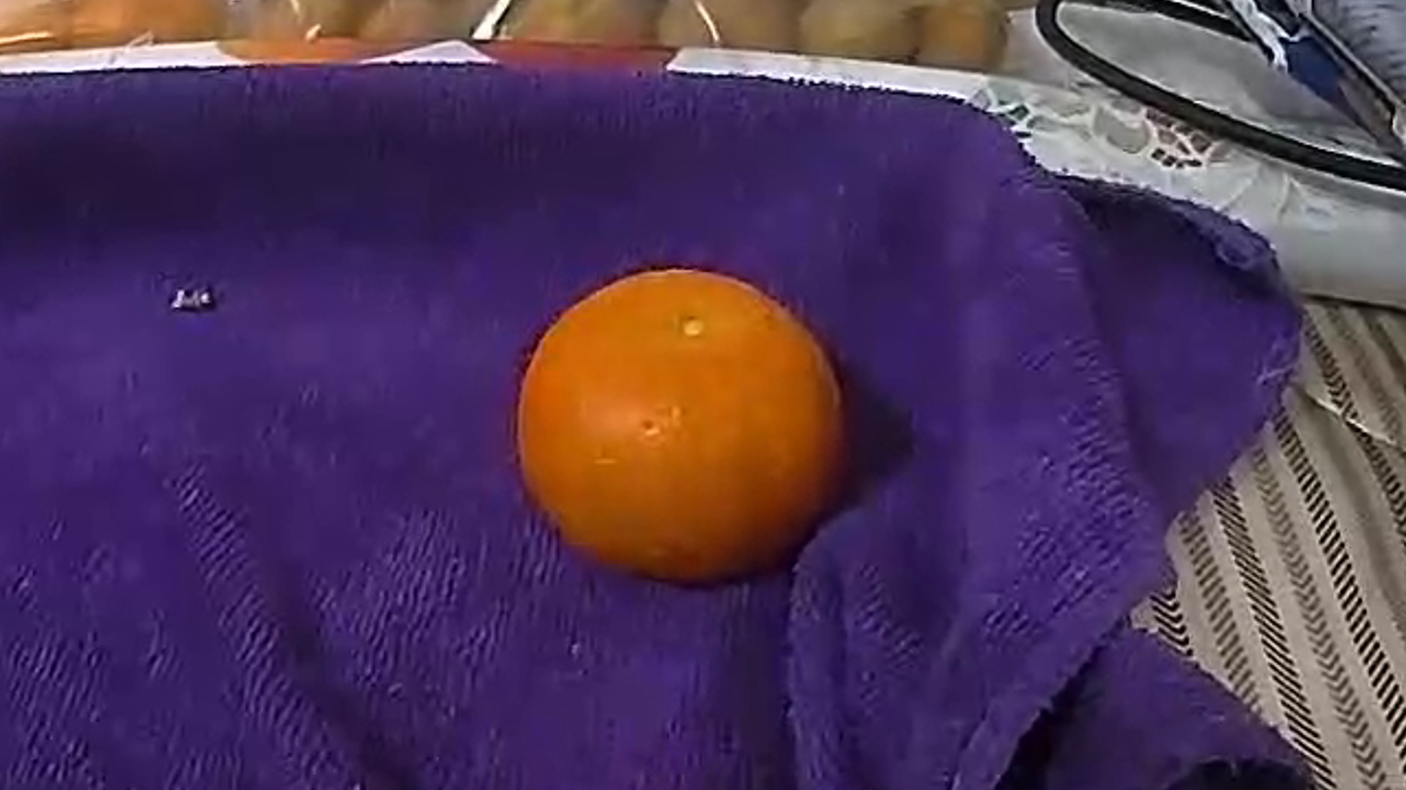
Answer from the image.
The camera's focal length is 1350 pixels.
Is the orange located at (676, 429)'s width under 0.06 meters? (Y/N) Y
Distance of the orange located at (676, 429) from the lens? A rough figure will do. 0.15 meters
